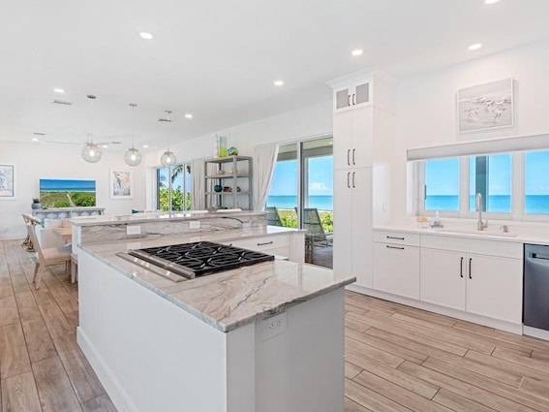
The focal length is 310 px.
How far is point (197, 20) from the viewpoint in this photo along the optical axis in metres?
2.52

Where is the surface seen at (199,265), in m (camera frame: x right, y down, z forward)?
(-0.40, 0.32, 1.64)

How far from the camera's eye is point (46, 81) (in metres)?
3.81

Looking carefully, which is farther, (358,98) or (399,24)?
(358,98)

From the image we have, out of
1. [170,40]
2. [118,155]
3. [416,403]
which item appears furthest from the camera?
[118,155]

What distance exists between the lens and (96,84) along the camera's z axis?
392 centimetres

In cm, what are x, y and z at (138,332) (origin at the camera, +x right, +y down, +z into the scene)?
(-72, 67, 163)

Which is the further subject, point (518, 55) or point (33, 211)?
point (33, 211)

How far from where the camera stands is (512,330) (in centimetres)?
284

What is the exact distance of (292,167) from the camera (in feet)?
18.1

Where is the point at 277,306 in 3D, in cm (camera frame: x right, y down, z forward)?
(1, 38, 115)

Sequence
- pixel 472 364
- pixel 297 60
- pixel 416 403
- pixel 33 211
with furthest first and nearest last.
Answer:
pixel 33 211
pixel 297 60
pixel 472 364
pixel 416 403

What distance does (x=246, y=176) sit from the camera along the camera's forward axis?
20.7ft

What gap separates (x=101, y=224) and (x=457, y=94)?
3907 mm

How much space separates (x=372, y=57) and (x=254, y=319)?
3189 mm

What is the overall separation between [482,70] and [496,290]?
7.57 ft

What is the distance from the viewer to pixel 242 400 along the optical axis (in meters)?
1.08

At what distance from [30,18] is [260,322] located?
3.05 m

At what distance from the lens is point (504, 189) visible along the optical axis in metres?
3.36

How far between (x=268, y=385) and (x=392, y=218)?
10.6ft

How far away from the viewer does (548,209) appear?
3.07 metres

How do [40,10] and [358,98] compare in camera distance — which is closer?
[40,10]

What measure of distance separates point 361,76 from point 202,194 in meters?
4.66
